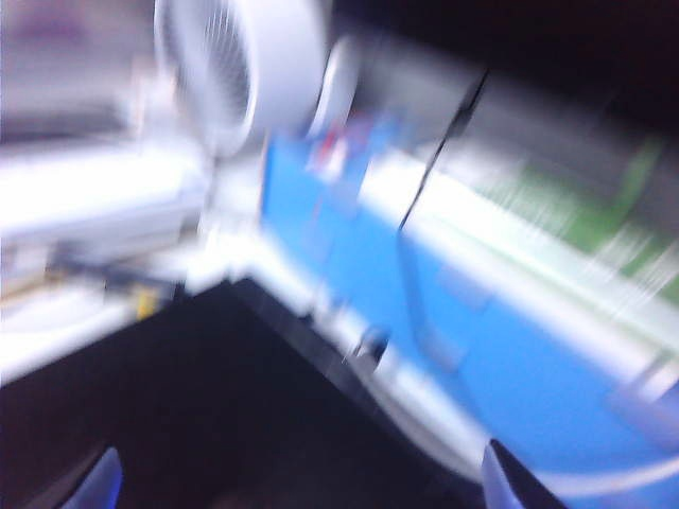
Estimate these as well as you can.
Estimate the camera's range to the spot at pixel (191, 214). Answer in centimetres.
58.7

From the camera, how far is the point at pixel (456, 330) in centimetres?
35.8

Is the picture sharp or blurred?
Blurred

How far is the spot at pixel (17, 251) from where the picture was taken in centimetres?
43.3

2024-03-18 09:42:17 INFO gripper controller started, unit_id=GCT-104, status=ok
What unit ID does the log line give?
GCT-104

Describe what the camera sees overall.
The view is tilted and badly blurred. A large black surface fills the lower left, with a long blue panel running diagonally along the right side and green and white areas behind it. Pale, cluttered shapes and a round white object fill the upper left.

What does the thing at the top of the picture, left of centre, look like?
A round white object with a grille, like a fan

